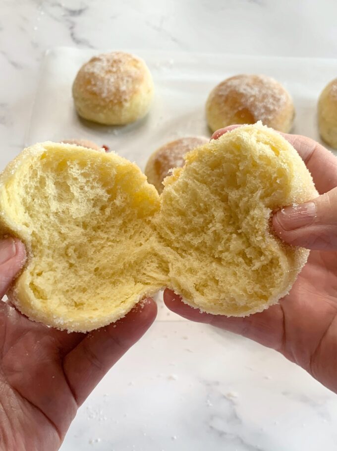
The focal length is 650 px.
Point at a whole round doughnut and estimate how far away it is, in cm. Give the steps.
Pixel: (250, 103)
Edge pixels: (206, 102), (293, 105)
Apparent size = √((293 - 206)² + (105 - 102)²) = 87 px
Actual size ≈ 7.3 cm
Distance = focal length × actual size / apparent size = 650 × 7.3 / 87 = 54.5 cm
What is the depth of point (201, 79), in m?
0.615
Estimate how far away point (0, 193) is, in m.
0.316
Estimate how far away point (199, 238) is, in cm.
34.9
